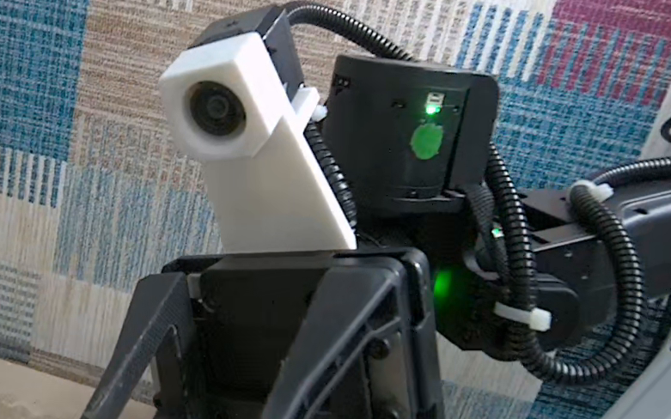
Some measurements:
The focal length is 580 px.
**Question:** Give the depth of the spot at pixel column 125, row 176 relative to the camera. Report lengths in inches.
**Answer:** Roughly 26.5 inches.

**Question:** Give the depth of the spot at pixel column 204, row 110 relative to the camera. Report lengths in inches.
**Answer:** Roughly 7.7 inches.

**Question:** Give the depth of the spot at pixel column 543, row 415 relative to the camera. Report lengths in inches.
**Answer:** Roughly 32.0 inches.

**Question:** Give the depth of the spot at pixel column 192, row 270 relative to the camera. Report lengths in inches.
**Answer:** Roughly 9.1 inches.

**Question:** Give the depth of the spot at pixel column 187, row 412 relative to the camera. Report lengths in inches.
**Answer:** Roughly 8.1 inches.

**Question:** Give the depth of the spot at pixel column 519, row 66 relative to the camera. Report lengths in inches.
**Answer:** Roughly 27.5 inches.

